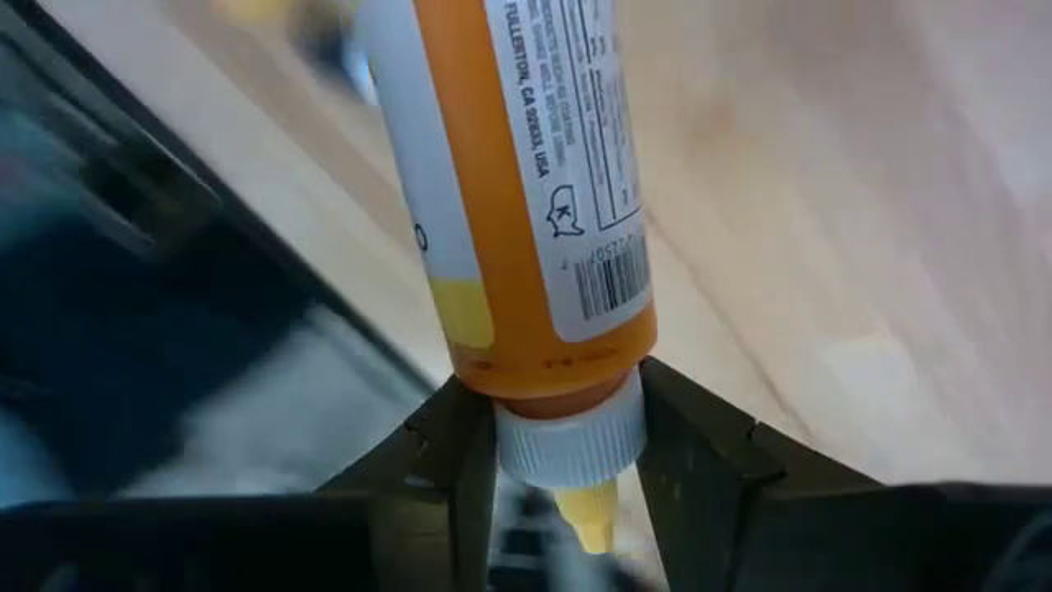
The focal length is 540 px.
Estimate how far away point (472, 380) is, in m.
0.084
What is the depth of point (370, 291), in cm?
29.6
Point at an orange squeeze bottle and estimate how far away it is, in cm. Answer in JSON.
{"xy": [512, 181], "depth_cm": 7.1}
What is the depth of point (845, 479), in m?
0.062
